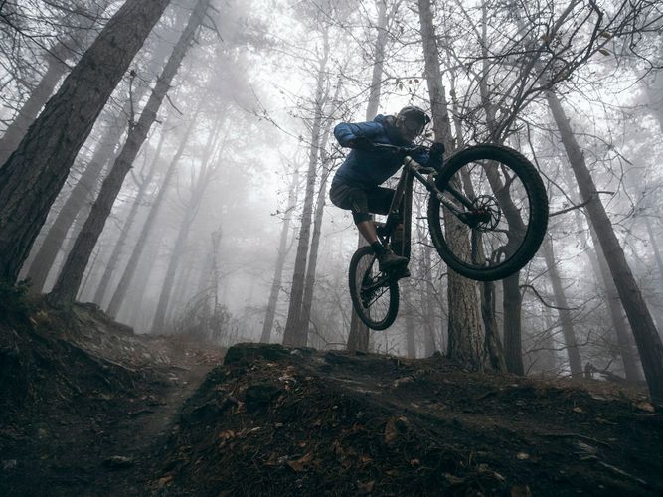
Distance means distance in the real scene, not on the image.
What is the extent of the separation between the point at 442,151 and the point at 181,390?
5180 millimetres

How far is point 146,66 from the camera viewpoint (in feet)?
44.3

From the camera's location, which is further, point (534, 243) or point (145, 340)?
point (145, 340)

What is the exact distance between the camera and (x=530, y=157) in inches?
688

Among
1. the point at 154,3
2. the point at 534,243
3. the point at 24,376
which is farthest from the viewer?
the point at 154,3

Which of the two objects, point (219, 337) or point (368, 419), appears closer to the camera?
point (368, 419)

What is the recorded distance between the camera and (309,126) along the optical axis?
34.6ft

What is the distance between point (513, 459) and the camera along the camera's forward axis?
2263 mm

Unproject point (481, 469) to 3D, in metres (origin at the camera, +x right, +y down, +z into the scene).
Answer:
(0.91, 1.34, 2.10)

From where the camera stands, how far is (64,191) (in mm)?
17271

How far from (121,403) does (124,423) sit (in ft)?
1.62

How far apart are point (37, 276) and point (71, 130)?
7.43 metres

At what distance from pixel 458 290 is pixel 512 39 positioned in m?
3.25

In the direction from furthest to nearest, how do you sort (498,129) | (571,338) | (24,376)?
(571,338), (498,129), (24,376)

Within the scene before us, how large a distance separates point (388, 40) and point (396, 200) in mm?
7353

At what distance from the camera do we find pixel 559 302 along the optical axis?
1534 cm

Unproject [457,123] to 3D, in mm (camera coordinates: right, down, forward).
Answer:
(2230, -2214, 6108)

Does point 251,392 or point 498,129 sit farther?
point 498,129

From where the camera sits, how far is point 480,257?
4.38 metres

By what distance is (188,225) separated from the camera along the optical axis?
65.7 feet

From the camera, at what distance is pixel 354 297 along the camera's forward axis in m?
4.76

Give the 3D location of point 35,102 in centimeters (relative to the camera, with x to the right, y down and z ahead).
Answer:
(-986, -484, 1083)

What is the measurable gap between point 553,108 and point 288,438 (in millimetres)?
11519
